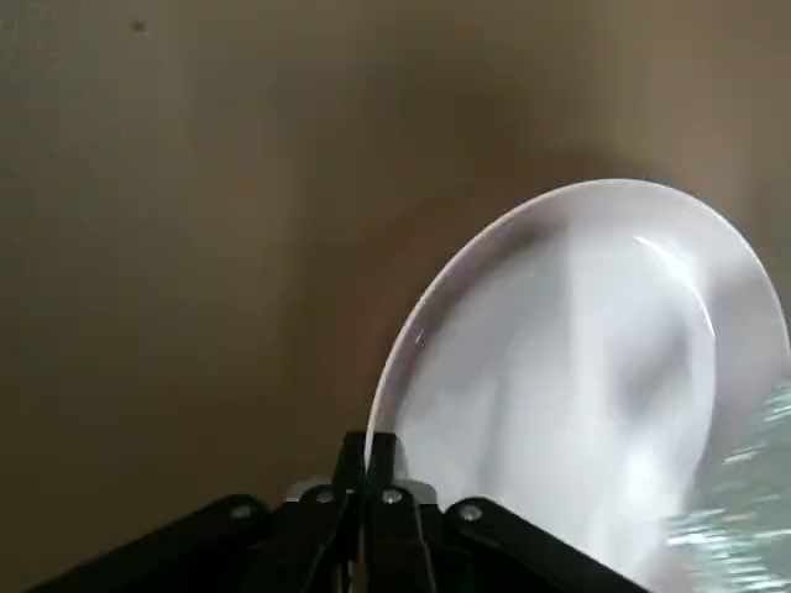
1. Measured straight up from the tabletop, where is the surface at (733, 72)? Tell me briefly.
It's 0.0 centimetres up.
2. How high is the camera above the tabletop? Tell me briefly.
The camera is at 15.5 centimetres.
